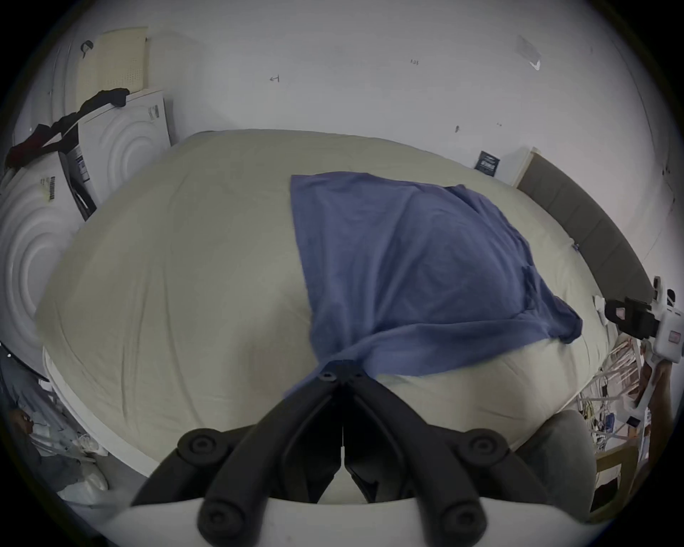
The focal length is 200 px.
**Question:** Estimate the distance between the camera and point <404, 152>. Tell me briefly.
**Answer:** Roughly 72.4 centimeters.

**Question:** I wonder if point <288, 303> is further away from the camera than point <238, 362>.
**Answer:** Yep.

**Question:** At what distance from the camera does point <439, 312> appear? Answer in a sentence.
**Answer:** The depth is 24.6 centimeters.

**Question:** Checking: how far is point <494, 337> from my camera right now? Tell me briefly.
**Answer:** Depth: 22.7 centimeters.

